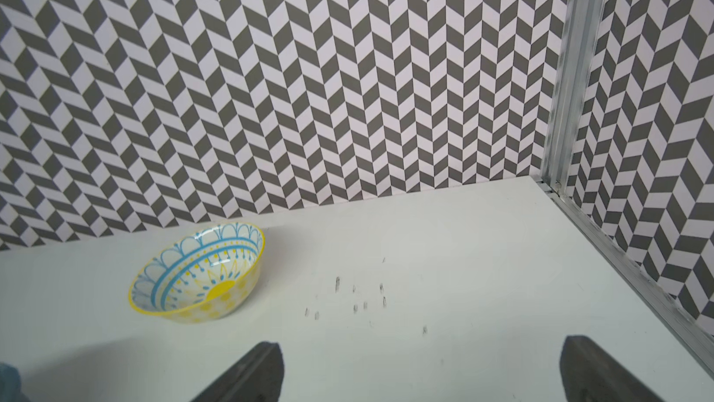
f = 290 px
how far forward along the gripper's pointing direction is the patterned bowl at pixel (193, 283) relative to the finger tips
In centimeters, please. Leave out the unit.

18.5

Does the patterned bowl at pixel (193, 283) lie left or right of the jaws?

left

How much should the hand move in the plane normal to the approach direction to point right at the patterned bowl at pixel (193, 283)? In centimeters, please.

left by 23.8, down by 15.9

